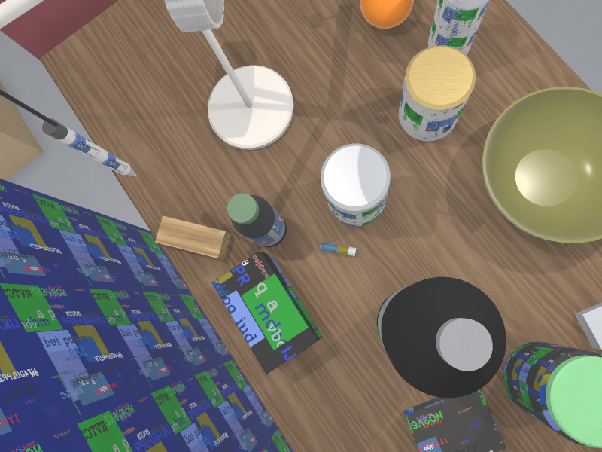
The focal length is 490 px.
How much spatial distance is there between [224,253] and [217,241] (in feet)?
0.082

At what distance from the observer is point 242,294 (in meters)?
0.547

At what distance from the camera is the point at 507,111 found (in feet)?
1.807

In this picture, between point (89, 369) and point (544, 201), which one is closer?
point (544, 201)

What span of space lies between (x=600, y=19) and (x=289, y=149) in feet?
4.560

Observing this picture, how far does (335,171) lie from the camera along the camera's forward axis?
519 millimetres

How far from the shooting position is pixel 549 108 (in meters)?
0.575

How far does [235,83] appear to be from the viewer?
0.575 meters

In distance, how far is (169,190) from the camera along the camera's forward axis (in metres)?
0.658

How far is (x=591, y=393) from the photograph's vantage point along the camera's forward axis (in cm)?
42.4

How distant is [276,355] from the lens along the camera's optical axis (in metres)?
0.532

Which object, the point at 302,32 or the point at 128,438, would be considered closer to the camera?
the point at 302,32

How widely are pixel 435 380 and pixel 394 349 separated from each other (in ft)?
0.117

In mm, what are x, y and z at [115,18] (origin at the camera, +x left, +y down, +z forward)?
(270, -302, 711)

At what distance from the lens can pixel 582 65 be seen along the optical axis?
1.497 meters

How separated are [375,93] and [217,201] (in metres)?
0.252

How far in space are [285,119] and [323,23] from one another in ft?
0.490

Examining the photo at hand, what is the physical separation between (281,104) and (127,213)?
1.118 m

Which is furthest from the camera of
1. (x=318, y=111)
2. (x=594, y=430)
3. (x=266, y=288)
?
(x=318, y=111)

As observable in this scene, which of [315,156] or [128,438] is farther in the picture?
[128,438]

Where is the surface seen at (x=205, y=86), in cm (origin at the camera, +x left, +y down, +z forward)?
(13.3, -19.3, 67.5)

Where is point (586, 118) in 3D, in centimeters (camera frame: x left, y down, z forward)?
(-33.4, -12.5, 57.0)

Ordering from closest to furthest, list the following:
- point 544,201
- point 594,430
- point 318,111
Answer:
point 594,430, point 544,201, point 318,111
